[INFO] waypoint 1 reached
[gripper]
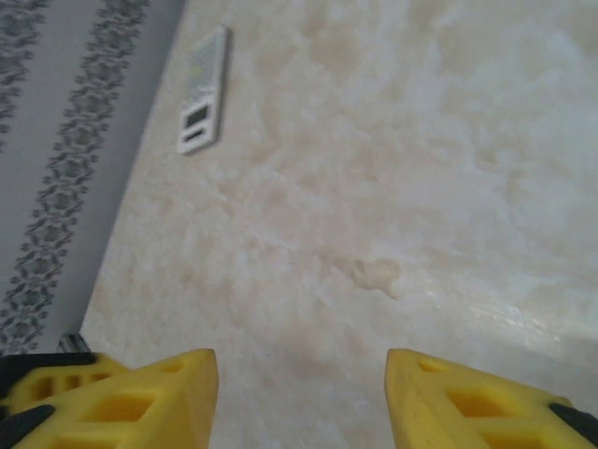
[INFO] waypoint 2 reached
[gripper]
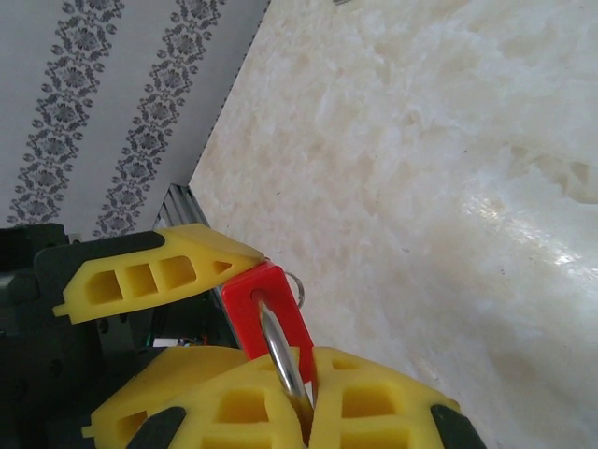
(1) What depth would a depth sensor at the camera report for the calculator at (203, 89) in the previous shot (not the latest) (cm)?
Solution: about 48.5 centimetres
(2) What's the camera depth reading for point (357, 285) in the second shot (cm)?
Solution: about 31.7 centimetres
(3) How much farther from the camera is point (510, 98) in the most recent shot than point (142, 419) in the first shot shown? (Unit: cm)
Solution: 18.5 centimetres
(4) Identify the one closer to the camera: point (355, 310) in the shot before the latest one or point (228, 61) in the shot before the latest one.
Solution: point (355, 310) in the shot before the latest one
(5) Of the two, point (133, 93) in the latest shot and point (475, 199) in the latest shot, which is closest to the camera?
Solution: point (475, 199) in the latest shot
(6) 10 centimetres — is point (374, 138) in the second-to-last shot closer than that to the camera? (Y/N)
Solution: N
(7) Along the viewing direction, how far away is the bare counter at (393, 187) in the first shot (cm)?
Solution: about 27.9 centimetres
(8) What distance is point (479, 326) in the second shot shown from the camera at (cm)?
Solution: about 23.3 centimetres
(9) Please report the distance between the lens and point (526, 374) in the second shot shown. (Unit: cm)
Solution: about 20.9 centimetres
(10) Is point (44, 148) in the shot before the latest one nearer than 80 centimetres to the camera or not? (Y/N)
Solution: Y
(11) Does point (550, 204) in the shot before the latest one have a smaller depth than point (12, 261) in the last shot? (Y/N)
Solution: N
